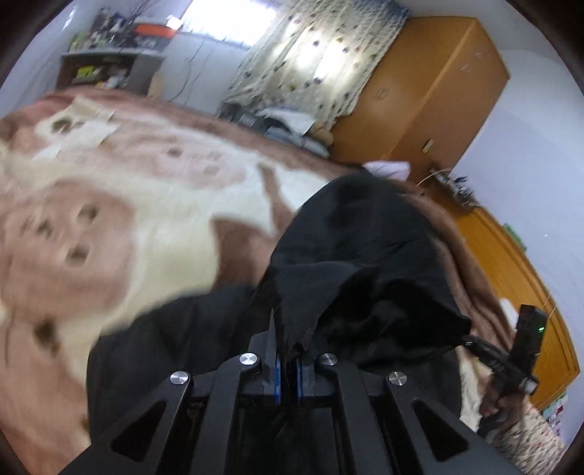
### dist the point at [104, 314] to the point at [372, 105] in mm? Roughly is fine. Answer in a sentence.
Taking depth into account, the point at [104, 314] and the point at [372, 105] are 1656 mm apart.

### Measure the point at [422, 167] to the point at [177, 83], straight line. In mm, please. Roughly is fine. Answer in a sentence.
A string stretched from the point at [422, 167] to the point at [177, 83] would measure 1766 mm.

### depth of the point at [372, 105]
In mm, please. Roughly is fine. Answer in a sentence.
From the lens, the point at [372, 105] is about 1193 mm away.

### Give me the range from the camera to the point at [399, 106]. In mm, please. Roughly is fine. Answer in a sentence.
From the lens, the point at [399, 106] is about 979 mm away.

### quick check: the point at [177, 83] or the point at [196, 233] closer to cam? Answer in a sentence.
Measured from the camera, the closer of the point at [177, 83] and the point at [196, 233] is the point at [196, 233].

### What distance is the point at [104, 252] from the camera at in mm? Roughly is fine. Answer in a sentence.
Relative to the camera, the point at [104, 252] sits at a depth of 203 mm.

